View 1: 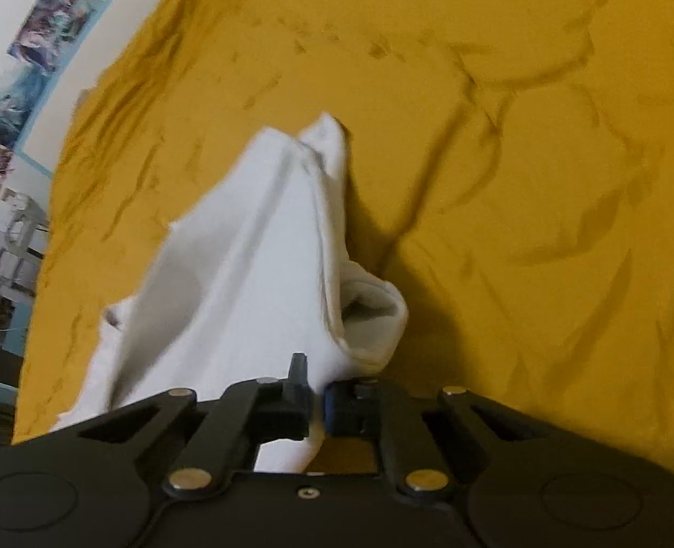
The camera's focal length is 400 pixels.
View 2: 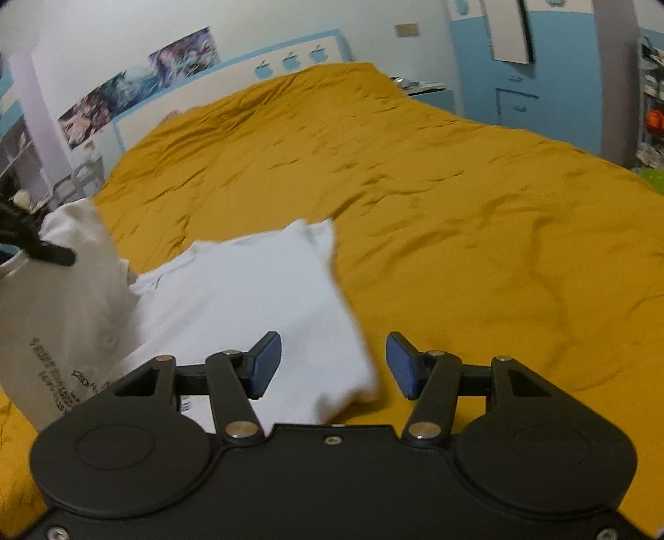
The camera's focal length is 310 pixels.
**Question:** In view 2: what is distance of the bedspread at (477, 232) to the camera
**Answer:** about 31 centimetres

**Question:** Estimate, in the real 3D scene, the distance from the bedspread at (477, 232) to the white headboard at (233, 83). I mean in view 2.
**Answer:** about 179 centimetres

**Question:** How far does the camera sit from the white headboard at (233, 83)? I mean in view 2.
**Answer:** about 152 centimetres

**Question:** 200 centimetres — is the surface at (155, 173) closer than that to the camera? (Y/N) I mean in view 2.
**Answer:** Y

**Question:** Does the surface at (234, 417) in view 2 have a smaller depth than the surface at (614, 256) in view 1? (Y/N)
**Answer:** Y

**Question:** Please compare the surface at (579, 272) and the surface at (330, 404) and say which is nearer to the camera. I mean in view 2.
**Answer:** the surface at (330, 404)

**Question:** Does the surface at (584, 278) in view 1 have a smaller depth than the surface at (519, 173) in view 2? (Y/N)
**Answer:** Y

